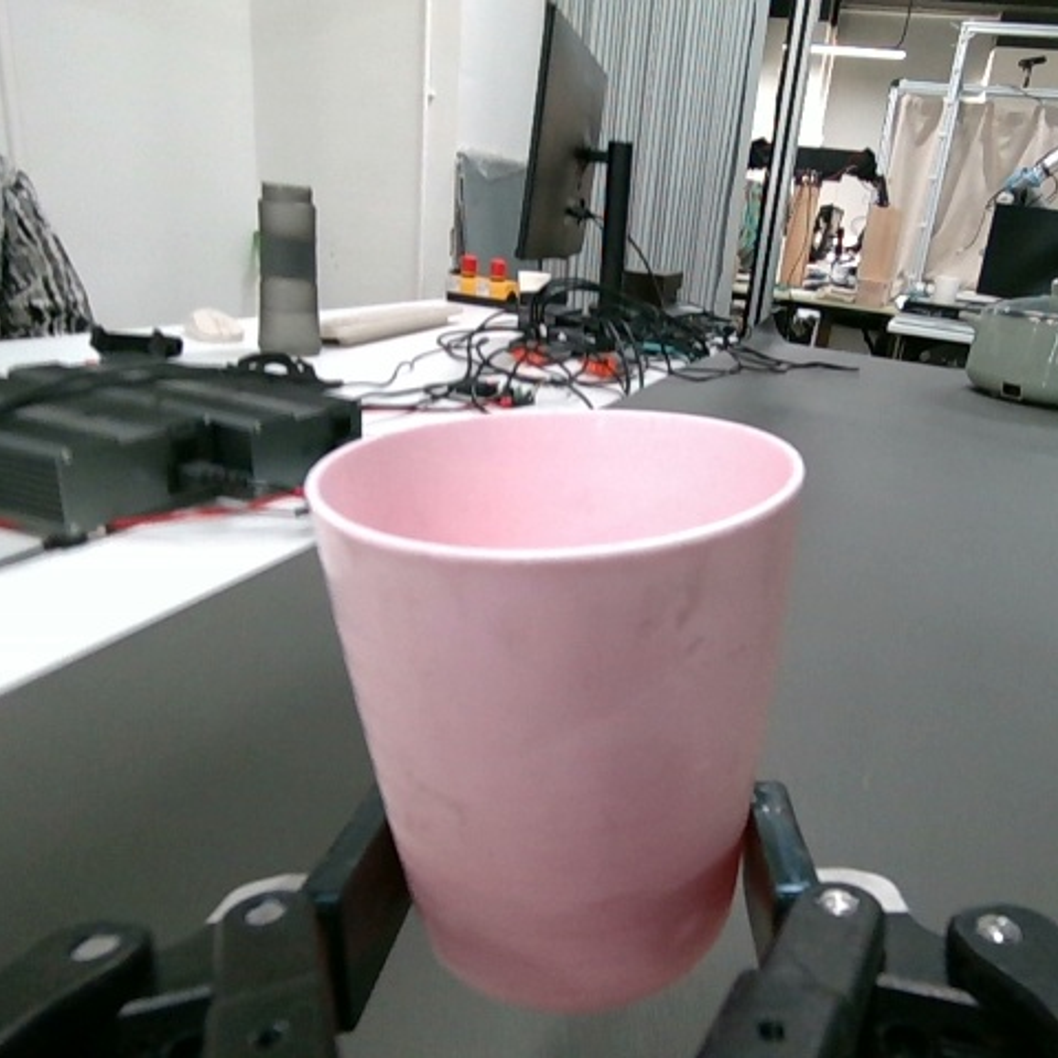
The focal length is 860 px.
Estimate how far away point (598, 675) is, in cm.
9.6
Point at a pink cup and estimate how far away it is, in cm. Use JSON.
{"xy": [560, 585], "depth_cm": 9.1}
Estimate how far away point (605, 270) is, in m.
1.41
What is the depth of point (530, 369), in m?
1.20
